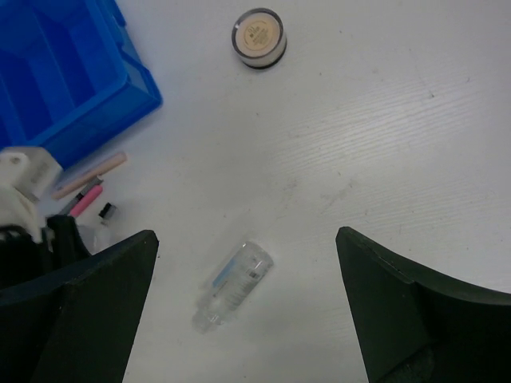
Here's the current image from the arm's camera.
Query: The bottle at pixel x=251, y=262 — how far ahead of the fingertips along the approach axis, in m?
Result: About 0.081 m.
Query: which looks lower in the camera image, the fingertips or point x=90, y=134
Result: The fingertips are lower in the camera image.
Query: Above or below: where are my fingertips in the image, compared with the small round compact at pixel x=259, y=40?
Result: In the image, the fingertips are below the small round compact at pixel x=259, y=40.
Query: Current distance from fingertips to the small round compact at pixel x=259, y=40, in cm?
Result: 28.8 cm in a straight line.
